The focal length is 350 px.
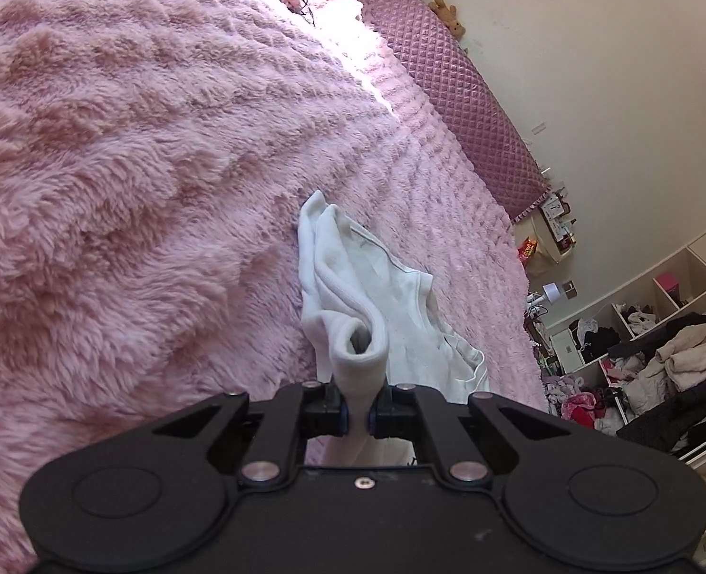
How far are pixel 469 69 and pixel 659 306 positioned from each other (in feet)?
8.11

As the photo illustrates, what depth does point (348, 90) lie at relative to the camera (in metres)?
0.79

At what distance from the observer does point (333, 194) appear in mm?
384

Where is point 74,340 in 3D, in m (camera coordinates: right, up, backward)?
(-0.107, -0.021, -0.104)

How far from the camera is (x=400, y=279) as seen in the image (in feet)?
1.36

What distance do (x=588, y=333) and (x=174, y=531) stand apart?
121.17 inches

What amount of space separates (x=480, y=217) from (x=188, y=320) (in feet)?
5.26

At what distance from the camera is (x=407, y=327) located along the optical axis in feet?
1.20

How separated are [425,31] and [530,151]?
104.2cm

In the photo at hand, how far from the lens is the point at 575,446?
2.33 inches

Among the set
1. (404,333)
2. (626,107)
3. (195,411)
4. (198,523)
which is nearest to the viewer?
(198,523)

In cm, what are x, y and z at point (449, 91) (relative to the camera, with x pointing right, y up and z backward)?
(51.9, 107.5, -168.8)

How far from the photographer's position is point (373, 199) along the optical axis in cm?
49.4

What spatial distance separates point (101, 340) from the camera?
0.12 meters

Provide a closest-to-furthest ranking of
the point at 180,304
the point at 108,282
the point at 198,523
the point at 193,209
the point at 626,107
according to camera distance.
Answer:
1. the point at 198,523
2. the point at 108,282
3. the point at 180,304
4. the point at 193,209
5. the point at 626,107

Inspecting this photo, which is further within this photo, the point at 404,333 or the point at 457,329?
the point at 457,329

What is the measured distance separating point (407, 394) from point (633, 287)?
3.19 meters

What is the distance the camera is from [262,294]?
0.692ft

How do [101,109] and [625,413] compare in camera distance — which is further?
[625,413]

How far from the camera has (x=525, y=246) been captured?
6.428 ft

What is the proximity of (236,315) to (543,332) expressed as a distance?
189.5cm

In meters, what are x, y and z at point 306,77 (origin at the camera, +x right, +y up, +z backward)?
(-0.084, 0.364, -0.539)
